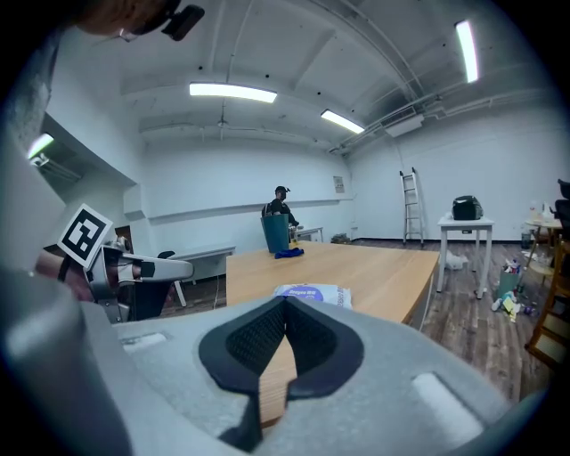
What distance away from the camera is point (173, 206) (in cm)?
204.3

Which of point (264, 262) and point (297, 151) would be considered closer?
point (264, 262)

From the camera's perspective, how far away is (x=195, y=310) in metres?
1.41

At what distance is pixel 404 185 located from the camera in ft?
8.97

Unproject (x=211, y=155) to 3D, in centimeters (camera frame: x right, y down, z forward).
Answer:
(-155.6, -150.1, 235.4)

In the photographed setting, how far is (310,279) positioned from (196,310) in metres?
1.83

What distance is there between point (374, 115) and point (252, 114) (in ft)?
9.99

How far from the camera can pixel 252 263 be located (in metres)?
0.80

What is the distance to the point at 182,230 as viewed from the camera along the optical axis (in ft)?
7.12

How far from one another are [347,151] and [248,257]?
15.839 feet

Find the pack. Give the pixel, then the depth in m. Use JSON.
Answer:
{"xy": [311, 292], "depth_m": 0.311}

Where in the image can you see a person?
(280, 207)

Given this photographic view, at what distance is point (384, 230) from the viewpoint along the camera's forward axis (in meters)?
3.42

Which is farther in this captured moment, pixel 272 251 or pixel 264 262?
pixel 272 251

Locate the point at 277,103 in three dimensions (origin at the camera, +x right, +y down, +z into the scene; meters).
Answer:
(-0.187, -2.396, 2.032)

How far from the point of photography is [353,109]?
2.38 metres

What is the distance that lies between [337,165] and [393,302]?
4608 millimetres

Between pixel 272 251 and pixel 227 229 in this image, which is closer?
pixel 272 251

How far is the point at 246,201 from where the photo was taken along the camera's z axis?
269.7cm
